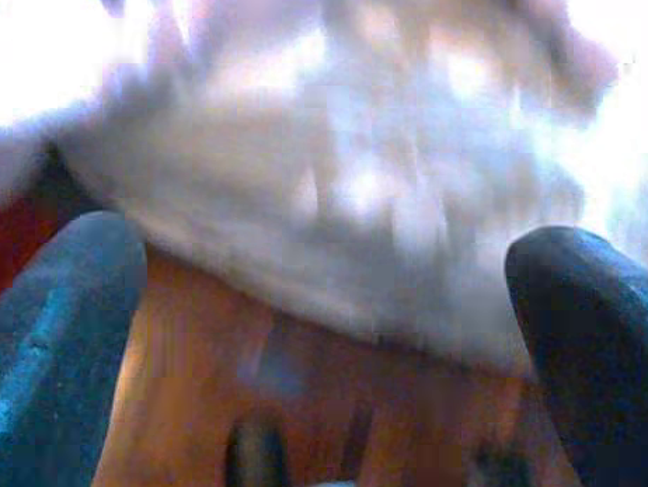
Quick one: depth of the spot at (135, 51) in centimeters? 21.6 cm
What's the camera depth reading for the spot at (279, 275) in centimeters? 42.3 cm
what depth is the spot at (14, 334) at
I need it in centimeters. 6.2 cm
